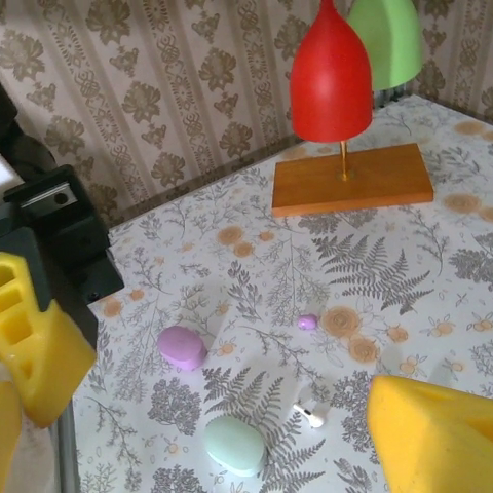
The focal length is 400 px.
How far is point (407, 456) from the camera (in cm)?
7.9
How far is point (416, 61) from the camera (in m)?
0.45
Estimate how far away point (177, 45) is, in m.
0.65
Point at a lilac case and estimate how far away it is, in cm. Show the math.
Position in the image: (180, 344)
Edge pixels: (160, 335), (203, 359)
Size in pixels = sqrt((203 - 160)^2 + (359 - 335)^2) = 49 px
Physical size: about 5.8 cm
Distance from the camera = focal length * physical size / size in pixels = 400 * 5.8 / 49 = 47.3 cm
